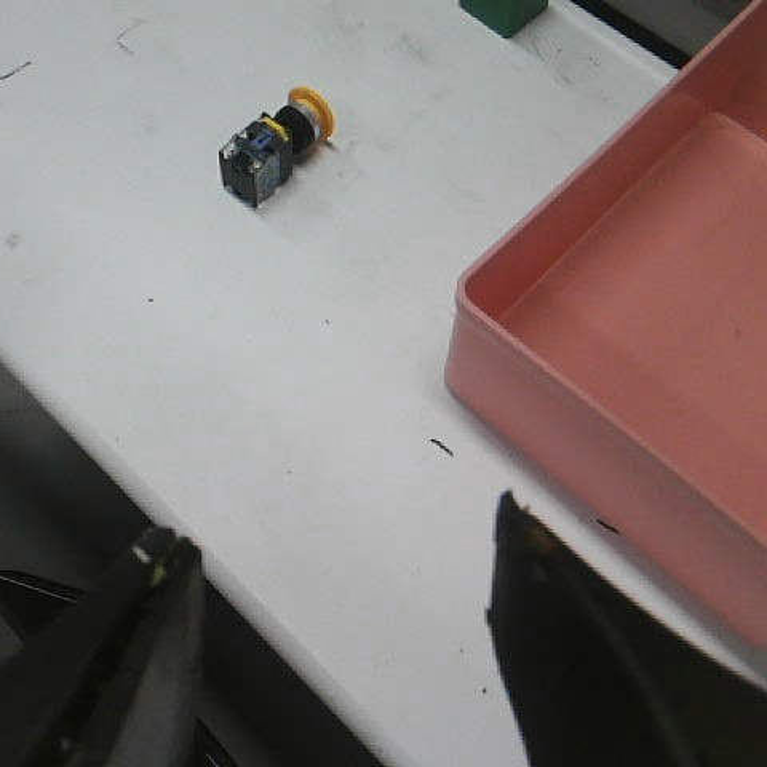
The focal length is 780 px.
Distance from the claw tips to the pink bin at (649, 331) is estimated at 0.407 m.
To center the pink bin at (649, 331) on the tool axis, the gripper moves 0.187 m right and 0.076 m down.
